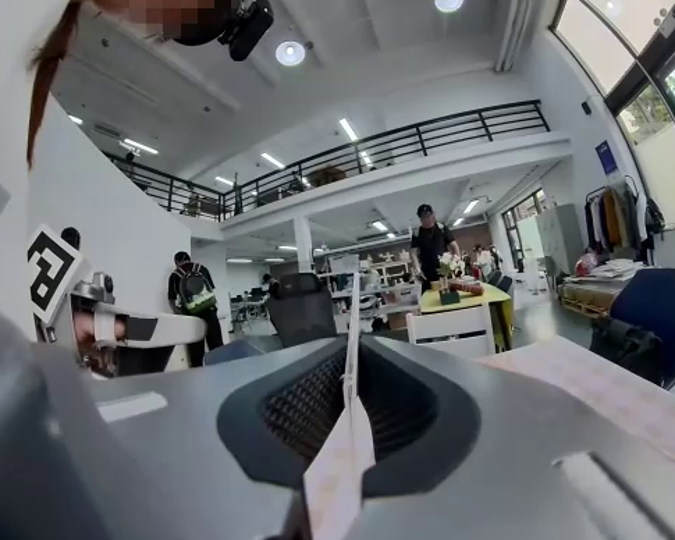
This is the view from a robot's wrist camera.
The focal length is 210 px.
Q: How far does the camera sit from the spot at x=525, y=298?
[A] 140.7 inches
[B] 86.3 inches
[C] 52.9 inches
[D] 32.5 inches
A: [A] 140.7 inches
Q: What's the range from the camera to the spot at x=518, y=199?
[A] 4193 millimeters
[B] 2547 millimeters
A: [A] 4193 millimeters
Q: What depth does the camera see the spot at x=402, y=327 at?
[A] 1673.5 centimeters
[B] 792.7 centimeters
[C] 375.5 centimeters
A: [C] 375.5 centimeters
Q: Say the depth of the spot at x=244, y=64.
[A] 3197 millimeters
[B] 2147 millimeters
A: [A] 3197 millimeters
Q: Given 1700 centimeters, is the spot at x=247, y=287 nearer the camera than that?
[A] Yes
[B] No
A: [A] Yes
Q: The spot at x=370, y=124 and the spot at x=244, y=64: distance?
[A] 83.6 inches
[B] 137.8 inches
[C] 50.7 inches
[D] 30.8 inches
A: [B] 137.8 inches
